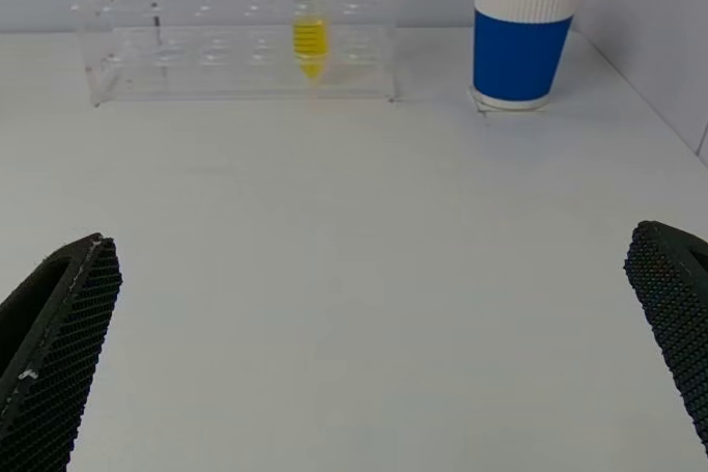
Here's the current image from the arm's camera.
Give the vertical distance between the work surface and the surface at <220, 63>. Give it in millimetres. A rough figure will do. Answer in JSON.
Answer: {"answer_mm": 18}
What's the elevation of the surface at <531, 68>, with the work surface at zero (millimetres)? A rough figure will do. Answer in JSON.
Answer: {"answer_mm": 34}
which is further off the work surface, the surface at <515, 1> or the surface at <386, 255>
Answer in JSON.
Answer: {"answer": "surface at <515, 1>"}
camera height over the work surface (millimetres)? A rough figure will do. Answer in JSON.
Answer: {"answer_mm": 215}
